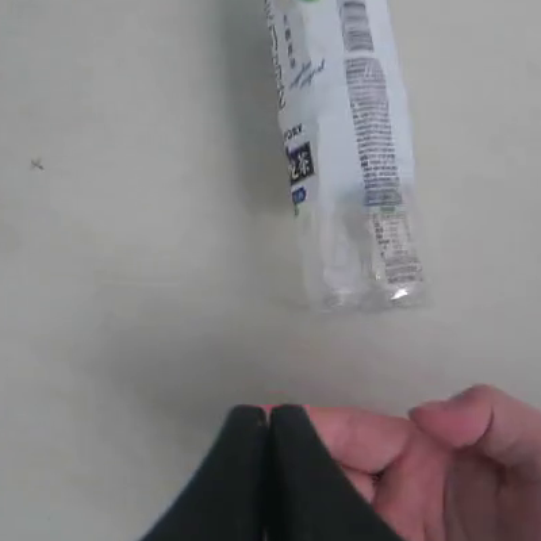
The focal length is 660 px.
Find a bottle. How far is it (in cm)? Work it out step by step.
Location: (346, 134)
Opposite edges: (284, 146), (410, 131)
Apparent span = √((410 - 284)² + (146 - 131)²) = 127 px
True span ≈ 6.2 cm
Distance = focal length × true span / apparent span = 660 × 6.2 / 127 = 32.2 cm
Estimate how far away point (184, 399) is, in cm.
37.9
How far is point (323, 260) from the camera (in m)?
0.315
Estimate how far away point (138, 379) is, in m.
0.384
